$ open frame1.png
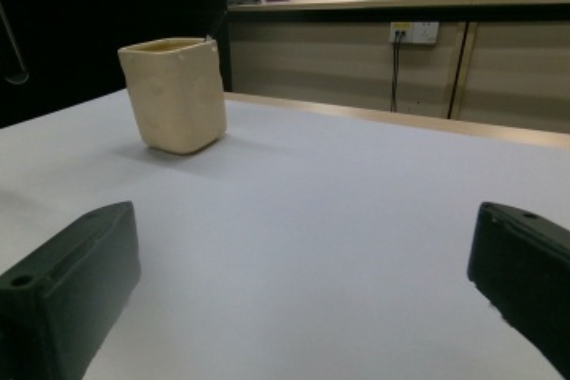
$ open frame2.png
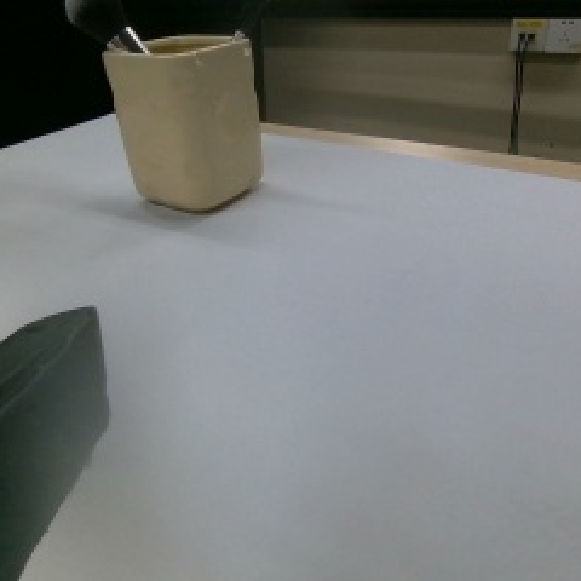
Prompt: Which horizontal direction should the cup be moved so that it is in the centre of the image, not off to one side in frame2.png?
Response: right

